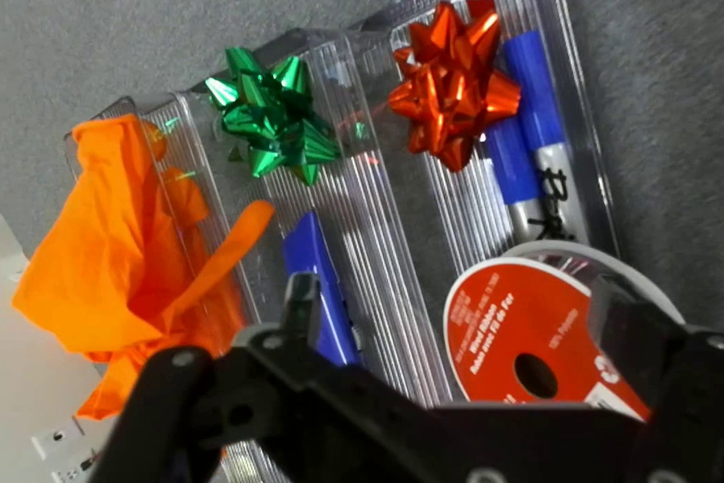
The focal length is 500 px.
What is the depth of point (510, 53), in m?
0.202
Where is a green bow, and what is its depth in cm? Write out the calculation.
Pixel: (274, 122)
Edges: (244, 48), (297, 176)
Apparent span = sqrt((297 - 244)^2 + (176 - 48)^2) = 139 px
Real span ≈ 6.0 cm
Distance = focal length * real span / apparent span = 500 * 6.0 / 139 = 21.6 cm
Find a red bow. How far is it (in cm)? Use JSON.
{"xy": [456, 85], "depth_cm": 20.2}
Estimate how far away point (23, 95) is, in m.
0.485
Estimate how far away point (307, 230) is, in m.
0.253
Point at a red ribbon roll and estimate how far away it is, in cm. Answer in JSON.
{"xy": [497, 325], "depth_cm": 20.9}
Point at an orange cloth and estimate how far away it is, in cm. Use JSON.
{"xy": [123, 263], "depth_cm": 20.1}
